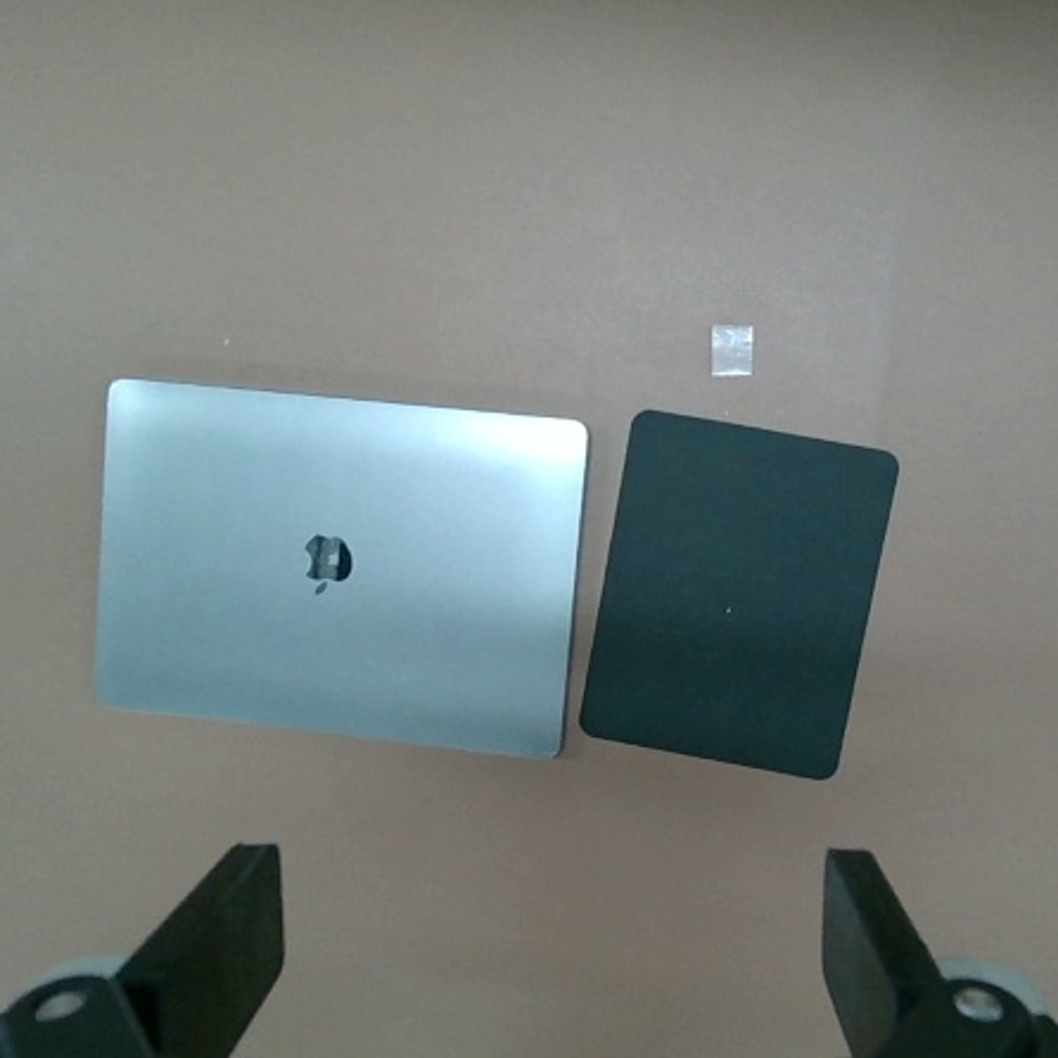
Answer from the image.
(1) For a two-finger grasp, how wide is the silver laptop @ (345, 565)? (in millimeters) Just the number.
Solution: 207
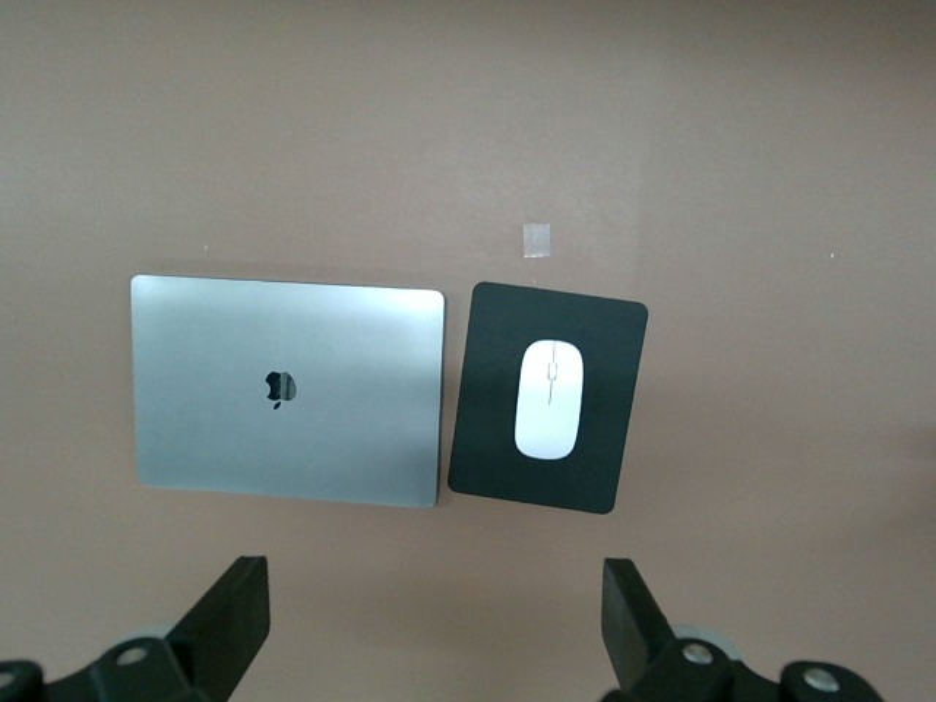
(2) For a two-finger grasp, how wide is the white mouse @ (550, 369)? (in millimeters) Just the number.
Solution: 59
